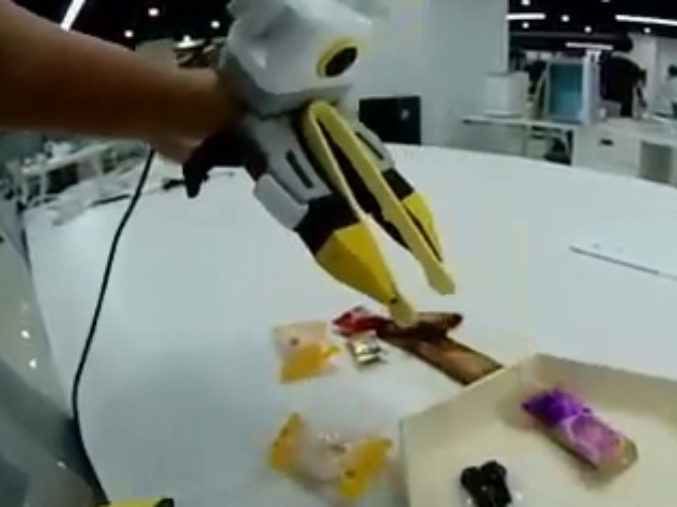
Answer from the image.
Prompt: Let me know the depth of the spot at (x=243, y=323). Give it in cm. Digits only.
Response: 44.4

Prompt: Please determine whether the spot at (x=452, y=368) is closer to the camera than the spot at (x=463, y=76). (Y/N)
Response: Y

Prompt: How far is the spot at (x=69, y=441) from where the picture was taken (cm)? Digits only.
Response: 29.4

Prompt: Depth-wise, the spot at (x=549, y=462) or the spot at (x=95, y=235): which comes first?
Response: spot at (x=549, y=462)

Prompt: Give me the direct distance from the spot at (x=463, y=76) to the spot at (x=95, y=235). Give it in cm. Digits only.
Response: 277.4

